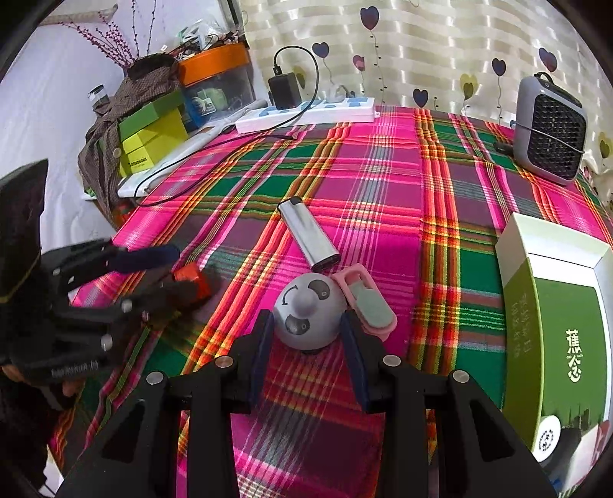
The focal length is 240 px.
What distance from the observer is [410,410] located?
53 mm

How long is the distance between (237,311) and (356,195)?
0.456 feet

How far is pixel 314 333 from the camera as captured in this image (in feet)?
0.386

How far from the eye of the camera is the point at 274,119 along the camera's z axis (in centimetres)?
35.8

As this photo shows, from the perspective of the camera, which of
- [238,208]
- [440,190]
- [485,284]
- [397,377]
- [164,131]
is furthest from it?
[164,131]

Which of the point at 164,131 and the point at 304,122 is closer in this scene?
the point at 304,122

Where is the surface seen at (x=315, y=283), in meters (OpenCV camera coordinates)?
(0.006, 0.015, 0.130)

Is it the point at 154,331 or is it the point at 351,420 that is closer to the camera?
the point at 351,420

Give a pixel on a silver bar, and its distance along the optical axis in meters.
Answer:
(308, 236), 0.173 meters

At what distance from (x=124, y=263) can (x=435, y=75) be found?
64.0 centimetres

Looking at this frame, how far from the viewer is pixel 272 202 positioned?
222 mm

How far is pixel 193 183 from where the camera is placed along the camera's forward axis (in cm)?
29.0

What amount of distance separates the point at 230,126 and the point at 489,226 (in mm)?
509

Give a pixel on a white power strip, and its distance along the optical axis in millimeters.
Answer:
(310, 114), 337 millimeters

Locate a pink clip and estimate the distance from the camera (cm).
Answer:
(366,303), 11.9 cm

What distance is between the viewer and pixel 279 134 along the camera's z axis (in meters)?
0.342

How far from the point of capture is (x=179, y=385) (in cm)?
6.7

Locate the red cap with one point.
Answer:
[202, 288]

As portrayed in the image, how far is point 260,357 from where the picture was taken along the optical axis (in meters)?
0.084

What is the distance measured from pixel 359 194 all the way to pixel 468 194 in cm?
11.0

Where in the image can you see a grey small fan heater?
(550, 128)

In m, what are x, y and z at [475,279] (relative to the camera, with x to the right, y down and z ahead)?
(0.116, 0.015, 0.129)
